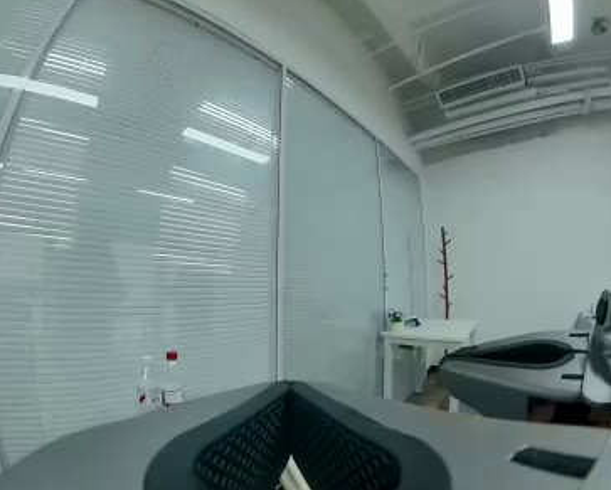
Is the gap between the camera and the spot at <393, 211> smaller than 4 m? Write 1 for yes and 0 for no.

1

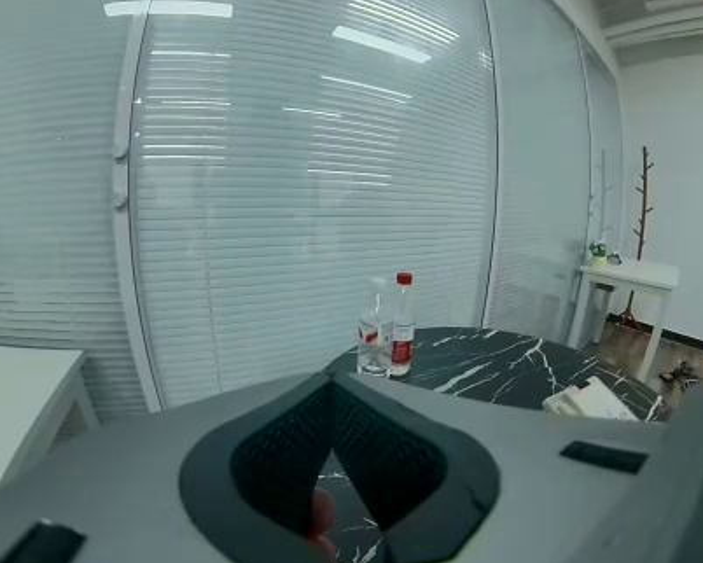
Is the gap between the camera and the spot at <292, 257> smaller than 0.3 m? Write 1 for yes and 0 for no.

0

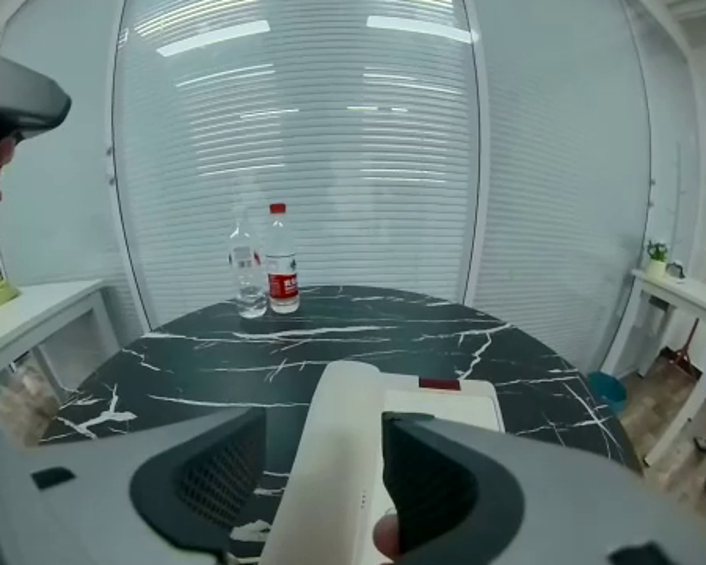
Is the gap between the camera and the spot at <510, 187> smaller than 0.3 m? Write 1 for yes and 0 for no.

0

